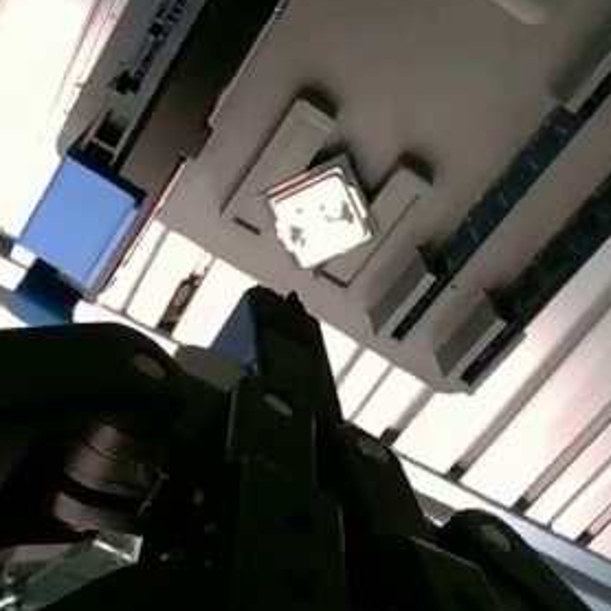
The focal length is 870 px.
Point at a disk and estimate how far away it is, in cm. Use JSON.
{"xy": [321, 214], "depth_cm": 34.3}
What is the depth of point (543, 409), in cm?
40.5
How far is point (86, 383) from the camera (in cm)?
10.7
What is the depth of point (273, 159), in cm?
33.6
